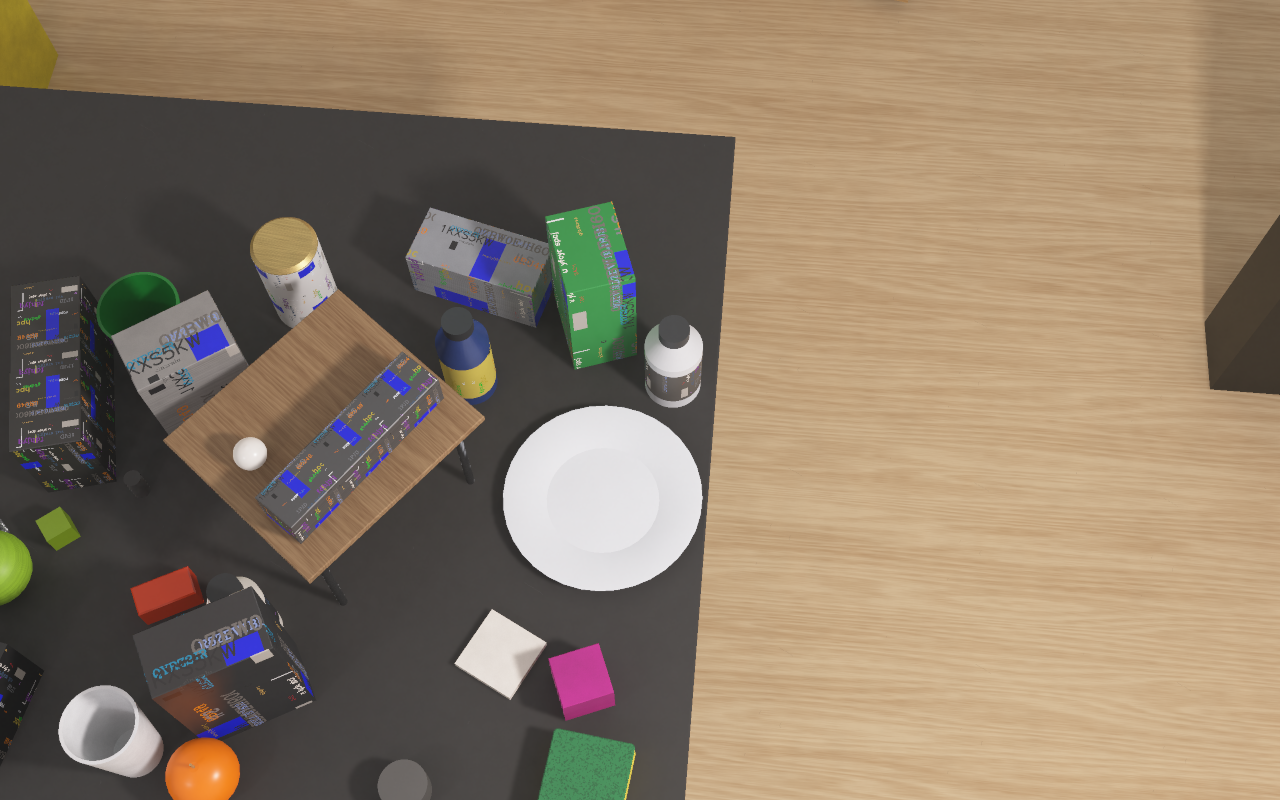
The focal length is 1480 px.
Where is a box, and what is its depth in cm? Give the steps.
Pixel: (350, 447)
Edge pixels: (276, 522), (427, 371)
Apparent size = sqrt((427 - 276)^2 + (522 - 371)^2) = 214 px
True size ≈ 18.4 cm
Distance from the camera = focal length * true size / apparent size = 1480 * 18.4 / 214 = 127.3 cm
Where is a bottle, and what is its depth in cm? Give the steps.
Pixel: (673, 362)
Edge pixels: (645, 361), (701, 361)
Apparent size = 701 - 645 = 56 px
True size ≈ 5.4 cm
Distance from the camera = focal length * true size / apparent size = 1480 * 5.4 / 56 = 142.7 cm
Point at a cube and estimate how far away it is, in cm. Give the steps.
Pixel: (582, 681)
Edge pixels: (572, 651), (591, 712)
Apparent size = sqrt((591 - 572)^2 + (712 - 651)^2) = 64 px
True size ≈ 5.7 cm
Distance from the camera = focal length * true size / apparent size = 1480 * 5.7 / 64 = 131.8 cm
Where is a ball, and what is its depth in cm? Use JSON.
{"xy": [250, 453], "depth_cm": 128.4}
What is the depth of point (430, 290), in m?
1.541
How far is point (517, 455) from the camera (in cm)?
145.5
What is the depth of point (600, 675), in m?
1.325
